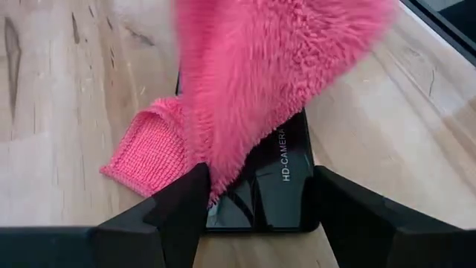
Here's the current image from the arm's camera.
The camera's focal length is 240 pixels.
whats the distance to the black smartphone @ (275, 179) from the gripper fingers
Roughly 6 millimetres.

